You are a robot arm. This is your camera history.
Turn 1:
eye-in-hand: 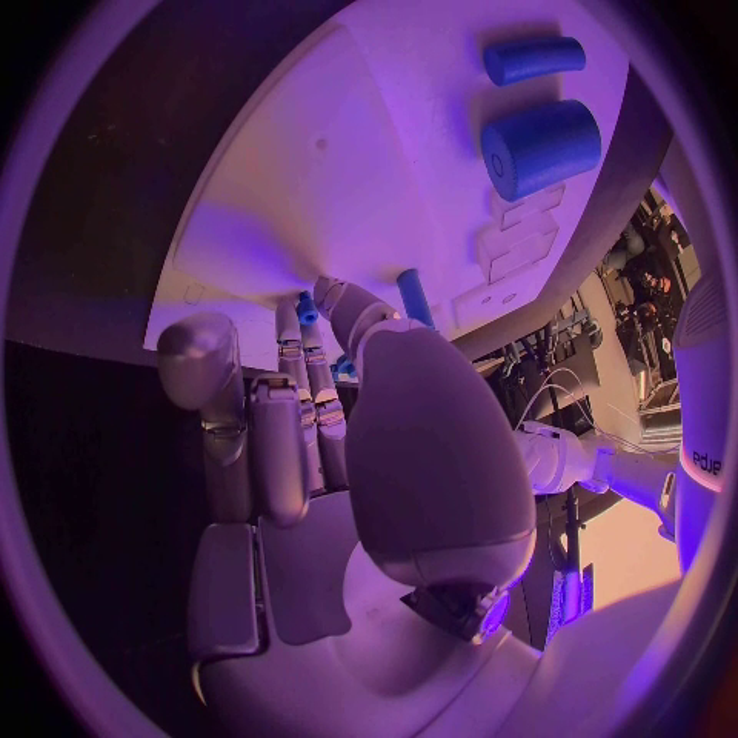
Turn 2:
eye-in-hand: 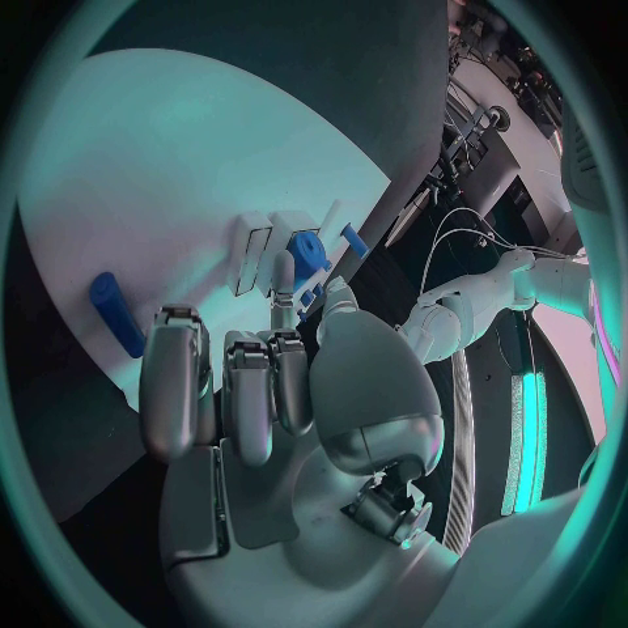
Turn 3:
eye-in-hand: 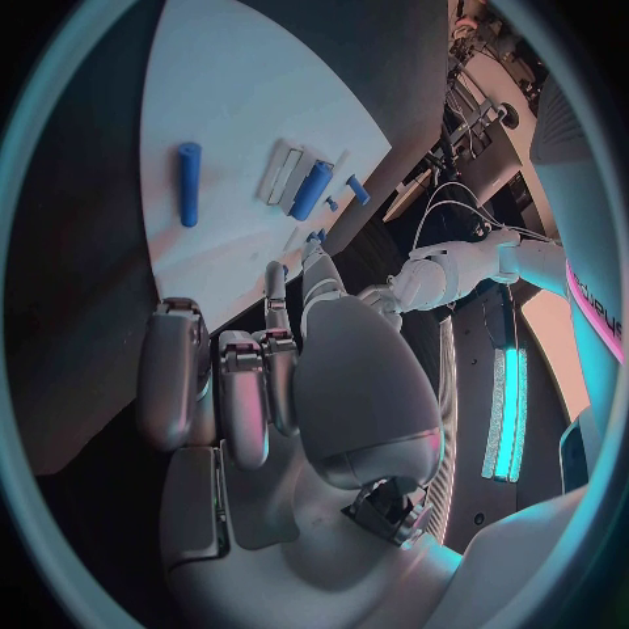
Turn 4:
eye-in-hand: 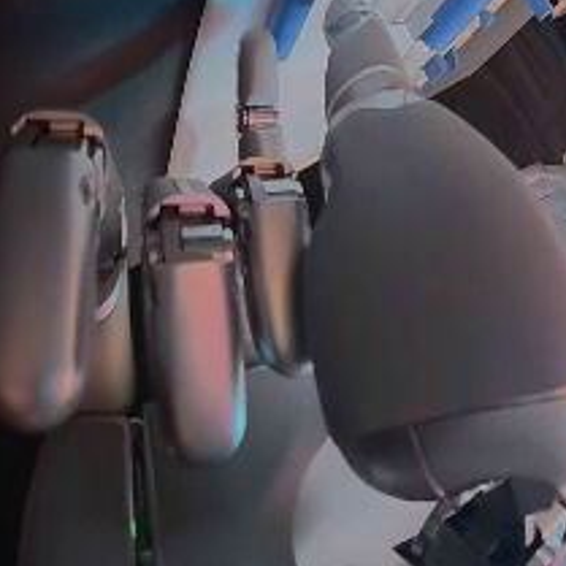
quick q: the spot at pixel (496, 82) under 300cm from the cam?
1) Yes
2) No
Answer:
1)
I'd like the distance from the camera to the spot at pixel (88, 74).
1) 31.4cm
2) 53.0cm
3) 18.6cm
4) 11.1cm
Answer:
4)
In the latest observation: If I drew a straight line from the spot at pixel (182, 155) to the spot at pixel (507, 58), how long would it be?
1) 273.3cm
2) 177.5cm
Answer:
2)
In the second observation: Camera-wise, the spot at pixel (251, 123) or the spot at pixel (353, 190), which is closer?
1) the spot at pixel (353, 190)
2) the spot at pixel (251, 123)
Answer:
2)
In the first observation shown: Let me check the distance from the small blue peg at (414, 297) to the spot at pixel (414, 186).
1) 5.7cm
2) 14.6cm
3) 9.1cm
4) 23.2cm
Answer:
1)
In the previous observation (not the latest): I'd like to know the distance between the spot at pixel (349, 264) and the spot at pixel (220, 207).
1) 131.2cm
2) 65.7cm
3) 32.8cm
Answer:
1)
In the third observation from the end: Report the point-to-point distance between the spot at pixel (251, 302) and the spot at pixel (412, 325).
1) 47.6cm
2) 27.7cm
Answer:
2)
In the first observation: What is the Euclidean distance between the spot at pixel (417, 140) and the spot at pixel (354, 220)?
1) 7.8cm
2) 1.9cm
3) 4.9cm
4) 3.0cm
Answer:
3)
